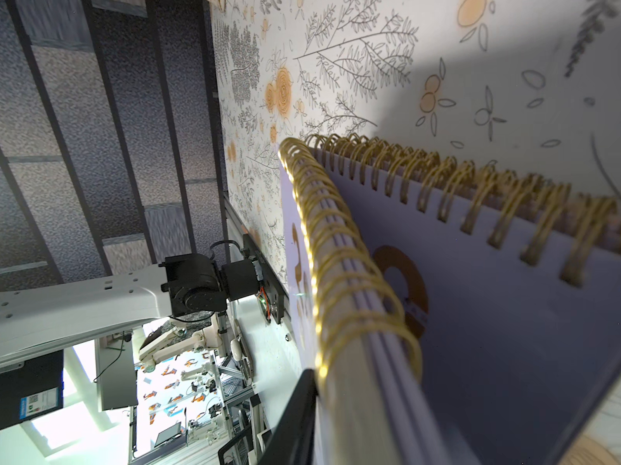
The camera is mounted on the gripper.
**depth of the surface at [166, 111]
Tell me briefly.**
59.8 cm or so.

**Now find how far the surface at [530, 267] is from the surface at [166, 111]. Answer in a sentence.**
I get 69.6 cm.

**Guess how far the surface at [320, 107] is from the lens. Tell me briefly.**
22.6 cm or so.

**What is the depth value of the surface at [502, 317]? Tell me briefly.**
About 6.3 cm.

